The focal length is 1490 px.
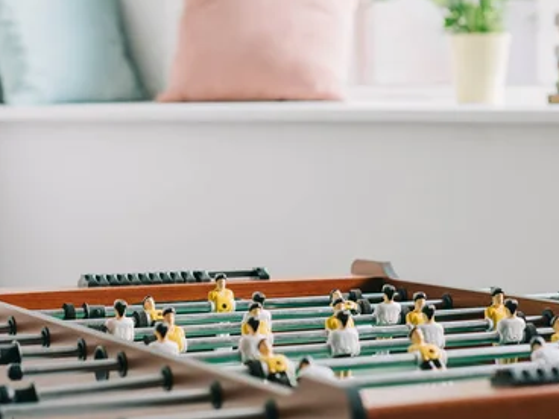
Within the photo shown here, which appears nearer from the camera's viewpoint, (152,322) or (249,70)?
(152,322)

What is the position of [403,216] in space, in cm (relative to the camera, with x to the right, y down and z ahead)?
(25, 1, 298)

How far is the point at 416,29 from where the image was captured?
150 inches

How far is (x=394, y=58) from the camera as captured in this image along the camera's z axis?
3.86m

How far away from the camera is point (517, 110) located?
274 cm

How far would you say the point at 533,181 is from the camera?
275 centimetres

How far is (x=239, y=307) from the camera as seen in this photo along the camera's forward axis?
2.10 metres

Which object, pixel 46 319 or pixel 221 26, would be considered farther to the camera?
pixel 221 26

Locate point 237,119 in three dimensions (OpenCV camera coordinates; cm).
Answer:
(-9, -20, 334)

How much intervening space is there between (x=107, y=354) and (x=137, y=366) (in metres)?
0.09

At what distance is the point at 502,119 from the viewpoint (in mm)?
2775

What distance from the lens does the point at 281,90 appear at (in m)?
3.56

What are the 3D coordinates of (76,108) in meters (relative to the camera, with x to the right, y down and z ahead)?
(-0.51, -0.25, 3.73)

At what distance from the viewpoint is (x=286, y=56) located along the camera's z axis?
11.7ft

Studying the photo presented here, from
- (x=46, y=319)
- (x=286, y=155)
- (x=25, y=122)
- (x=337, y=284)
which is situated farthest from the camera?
(x=25, y=122)

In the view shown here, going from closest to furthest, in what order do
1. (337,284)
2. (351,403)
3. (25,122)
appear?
1. (351,403)
2. (337,284)
3. (25,122)

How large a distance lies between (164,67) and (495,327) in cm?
245

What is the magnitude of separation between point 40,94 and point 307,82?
2.69 ft

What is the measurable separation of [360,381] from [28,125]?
2721 millimetres

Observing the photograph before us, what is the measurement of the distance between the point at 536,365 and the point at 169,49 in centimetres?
278

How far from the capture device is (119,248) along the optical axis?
369 centimetres

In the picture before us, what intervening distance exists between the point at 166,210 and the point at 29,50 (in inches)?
28.9

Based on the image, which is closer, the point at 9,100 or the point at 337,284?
the point at 337,284
